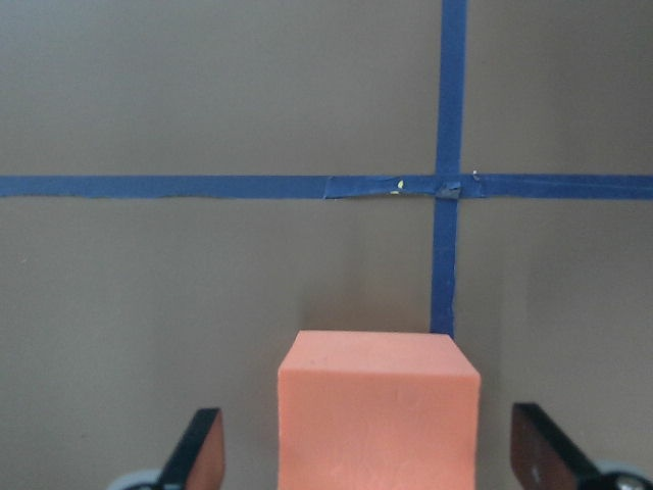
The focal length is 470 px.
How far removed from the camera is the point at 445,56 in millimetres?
194

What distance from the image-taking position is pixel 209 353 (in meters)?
0.205

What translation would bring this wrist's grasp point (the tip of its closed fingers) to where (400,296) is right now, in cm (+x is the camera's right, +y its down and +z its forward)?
(1.8, -3.7, 3.8)

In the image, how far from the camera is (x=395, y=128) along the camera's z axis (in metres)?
0.197

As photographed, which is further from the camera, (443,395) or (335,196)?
(335,196)

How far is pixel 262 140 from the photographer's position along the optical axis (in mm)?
201

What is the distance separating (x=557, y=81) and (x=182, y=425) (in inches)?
8.44

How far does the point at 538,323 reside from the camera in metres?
0.194

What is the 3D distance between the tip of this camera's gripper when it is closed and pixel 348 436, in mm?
21

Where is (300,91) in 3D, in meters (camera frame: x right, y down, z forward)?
(-0.011, -0.065, 0.199)

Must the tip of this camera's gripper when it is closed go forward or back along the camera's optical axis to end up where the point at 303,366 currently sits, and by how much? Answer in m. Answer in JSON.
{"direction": "back", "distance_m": 0.018}

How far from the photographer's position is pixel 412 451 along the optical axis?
0.455 ft

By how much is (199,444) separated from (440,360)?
0.255 ft

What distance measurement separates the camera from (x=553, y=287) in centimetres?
19.4

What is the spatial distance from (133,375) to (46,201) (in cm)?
8.6

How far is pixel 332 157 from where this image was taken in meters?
0.199

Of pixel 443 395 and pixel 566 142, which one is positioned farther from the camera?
pixel 566 142

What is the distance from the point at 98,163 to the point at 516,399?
205mm

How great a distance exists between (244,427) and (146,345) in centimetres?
5.6

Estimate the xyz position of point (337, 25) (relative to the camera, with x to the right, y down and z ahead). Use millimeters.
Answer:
(4, -92, 197)

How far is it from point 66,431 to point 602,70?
0.275 m

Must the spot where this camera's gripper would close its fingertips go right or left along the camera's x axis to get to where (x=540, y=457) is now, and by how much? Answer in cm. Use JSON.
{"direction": "right", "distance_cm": 4.4}

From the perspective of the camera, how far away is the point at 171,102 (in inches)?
8.00

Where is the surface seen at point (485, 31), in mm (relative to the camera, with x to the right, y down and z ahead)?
(64, -88, 193)
